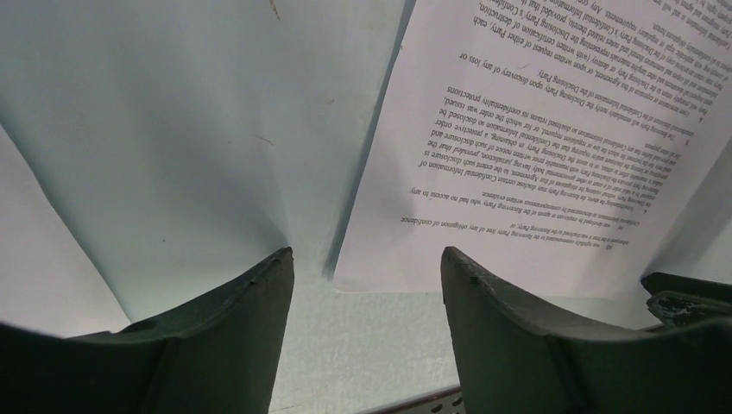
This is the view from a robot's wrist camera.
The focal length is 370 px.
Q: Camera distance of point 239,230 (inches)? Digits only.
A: 6
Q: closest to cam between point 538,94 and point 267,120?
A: point 267,120
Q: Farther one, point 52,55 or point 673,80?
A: point 673,80
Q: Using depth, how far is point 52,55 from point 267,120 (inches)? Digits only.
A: 2
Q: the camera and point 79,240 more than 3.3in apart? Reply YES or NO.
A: YES
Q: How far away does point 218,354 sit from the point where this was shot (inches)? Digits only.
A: 3
